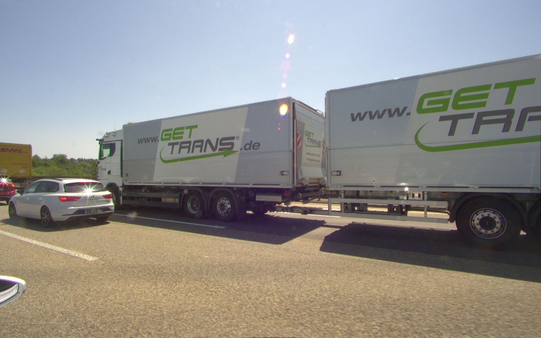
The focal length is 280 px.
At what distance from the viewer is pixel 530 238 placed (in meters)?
6.62

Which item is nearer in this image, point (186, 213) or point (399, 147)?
point (399, 147)

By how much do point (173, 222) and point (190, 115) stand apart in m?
3.62

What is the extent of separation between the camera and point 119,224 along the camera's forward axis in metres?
8.65

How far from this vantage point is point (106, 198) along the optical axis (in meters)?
8.85

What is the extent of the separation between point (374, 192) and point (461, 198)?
183 centimetres

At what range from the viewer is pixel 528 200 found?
18.6 ft

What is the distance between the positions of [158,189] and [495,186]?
11.4 metres

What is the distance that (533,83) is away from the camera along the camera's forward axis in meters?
5.19

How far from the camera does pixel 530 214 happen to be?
18.0ft

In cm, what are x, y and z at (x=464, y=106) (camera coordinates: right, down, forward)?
(401, -134, 571)

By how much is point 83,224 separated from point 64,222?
0.91 m

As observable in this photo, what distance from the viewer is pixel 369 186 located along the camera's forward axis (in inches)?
262

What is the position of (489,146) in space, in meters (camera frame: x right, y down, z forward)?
(4.35, -0.53, 5.50)

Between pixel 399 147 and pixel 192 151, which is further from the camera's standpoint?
pixel 192 151

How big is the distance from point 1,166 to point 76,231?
21828 millimetres

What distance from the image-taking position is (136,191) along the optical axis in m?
11.6

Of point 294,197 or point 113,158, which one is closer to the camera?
point 294,197

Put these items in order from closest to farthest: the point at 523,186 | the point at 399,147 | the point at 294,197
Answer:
the point at 523,186
the point at 399,147
the point at 294,197

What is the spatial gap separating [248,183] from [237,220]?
1639mm

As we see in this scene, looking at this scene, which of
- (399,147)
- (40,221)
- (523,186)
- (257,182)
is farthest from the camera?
(40,221)

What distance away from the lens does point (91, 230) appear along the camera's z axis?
7.70m

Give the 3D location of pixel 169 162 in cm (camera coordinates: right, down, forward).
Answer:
(-388, -41, 1056)
